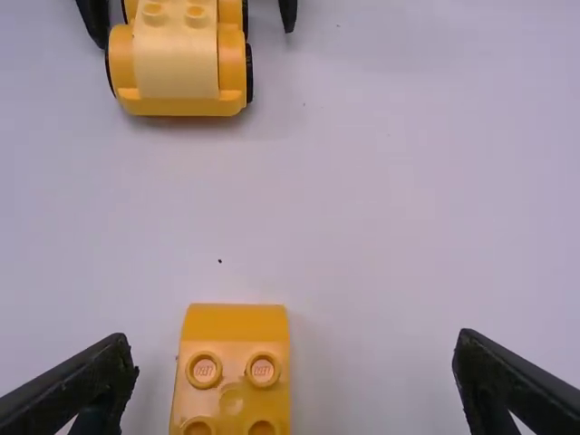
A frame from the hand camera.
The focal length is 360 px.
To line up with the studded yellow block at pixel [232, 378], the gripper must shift left.
